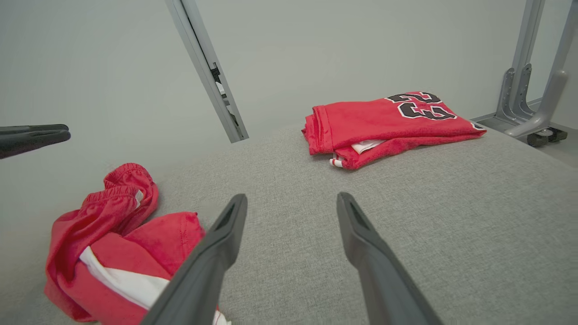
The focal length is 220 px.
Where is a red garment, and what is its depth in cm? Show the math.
Position in the image: (410, 120)
Edges: (308, 142), (456, 115)
Apparent size = √((456 - 308)² + (142 - 115)²) = 150 px
True size ≈ 21.1 cm
Distance from the camera = focal length × true size / apparent size = 220 × 21.1 / 150 = 30.9 cm
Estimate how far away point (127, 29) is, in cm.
57.3
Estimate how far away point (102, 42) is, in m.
0.576
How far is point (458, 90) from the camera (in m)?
0.788
